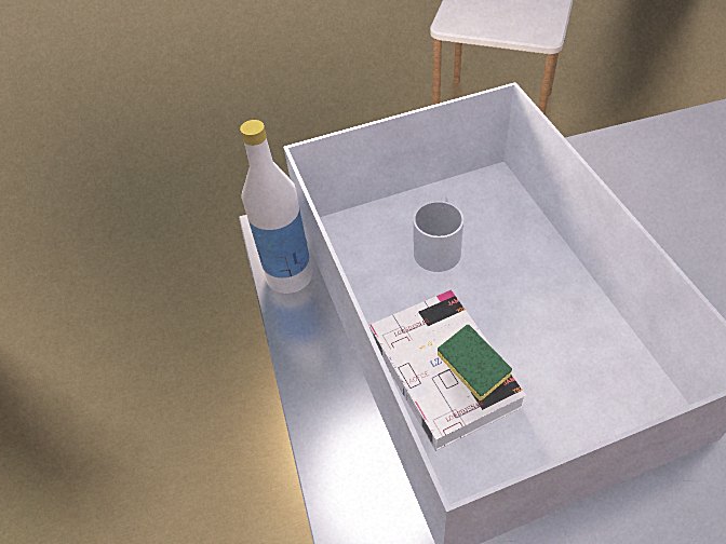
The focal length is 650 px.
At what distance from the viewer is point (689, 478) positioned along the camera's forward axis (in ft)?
2.665

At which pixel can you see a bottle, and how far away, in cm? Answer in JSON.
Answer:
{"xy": [273, 216], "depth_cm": 90.7}

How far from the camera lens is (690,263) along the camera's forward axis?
102.5 cm

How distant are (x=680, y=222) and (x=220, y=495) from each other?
4.173 feet

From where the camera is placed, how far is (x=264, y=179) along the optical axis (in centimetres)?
87.7

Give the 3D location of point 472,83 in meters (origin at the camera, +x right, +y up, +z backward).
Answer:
(0.460, 0.791, -2.720)

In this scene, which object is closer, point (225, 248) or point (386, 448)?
point (386, 448)

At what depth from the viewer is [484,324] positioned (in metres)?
0.977

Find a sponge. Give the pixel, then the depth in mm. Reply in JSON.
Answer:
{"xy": [474, 362], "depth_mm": 860}

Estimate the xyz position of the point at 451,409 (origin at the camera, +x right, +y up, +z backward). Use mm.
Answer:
(116, -181, -855)

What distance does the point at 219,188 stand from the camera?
241.7cm

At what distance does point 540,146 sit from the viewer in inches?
41.21

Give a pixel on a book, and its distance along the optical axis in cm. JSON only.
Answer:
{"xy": [432, 377], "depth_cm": 88.7}

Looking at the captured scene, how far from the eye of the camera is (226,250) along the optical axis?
7.287 feet

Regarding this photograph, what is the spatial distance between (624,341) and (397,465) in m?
0.382

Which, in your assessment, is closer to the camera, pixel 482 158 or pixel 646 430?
pixel 646 430

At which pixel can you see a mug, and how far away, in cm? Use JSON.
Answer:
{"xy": [438, 225], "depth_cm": 106.9}

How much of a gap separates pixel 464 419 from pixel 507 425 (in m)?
0.070

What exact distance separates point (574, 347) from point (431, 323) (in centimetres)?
21.2

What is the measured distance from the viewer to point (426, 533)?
795 millimetres
